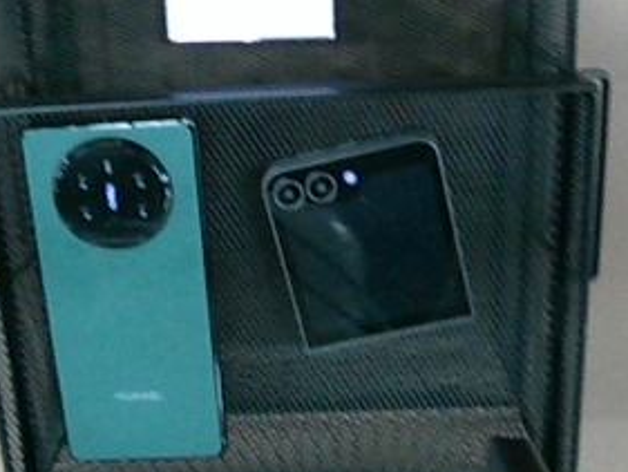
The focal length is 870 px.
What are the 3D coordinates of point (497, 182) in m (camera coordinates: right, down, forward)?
(0.101, -0.031, 0.481)

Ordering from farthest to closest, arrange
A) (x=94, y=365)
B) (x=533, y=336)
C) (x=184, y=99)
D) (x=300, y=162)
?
(x=533, y=336)
(x=94, y=365)
(x=300, y=162)
(x=184, y=99)

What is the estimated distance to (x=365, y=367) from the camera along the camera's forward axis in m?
0.513

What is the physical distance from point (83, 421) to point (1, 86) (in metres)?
0.151

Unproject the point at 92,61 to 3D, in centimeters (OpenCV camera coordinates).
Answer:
(-12.1, -9.5, 46.2)

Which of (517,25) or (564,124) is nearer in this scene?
(564,124)

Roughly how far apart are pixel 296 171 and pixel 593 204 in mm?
121

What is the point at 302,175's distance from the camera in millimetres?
342

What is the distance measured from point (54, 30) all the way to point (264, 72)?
0.371 ft

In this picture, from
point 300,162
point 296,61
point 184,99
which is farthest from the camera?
point 296,61

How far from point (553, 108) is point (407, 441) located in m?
0.181

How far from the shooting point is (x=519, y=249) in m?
0.470

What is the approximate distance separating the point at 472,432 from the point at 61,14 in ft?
0.996

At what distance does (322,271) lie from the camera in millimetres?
357

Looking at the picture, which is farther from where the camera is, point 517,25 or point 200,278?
point 517,25

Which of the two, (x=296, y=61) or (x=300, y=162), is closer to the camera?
(x=300, y=162)

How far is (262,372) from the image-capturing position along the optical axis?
1.688ft

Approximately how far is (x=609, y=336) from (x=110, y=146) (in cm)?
33.1

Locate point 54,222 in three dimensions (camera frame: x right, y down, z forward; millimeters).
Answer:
(-105, -6, 349)

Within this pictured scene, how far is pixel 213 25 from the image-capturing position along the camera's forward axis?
1.228ft

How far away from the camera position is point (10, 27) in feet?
1.240

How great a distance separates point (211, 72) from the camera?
0.467 meters

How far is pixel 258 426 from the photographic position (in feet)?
1.512
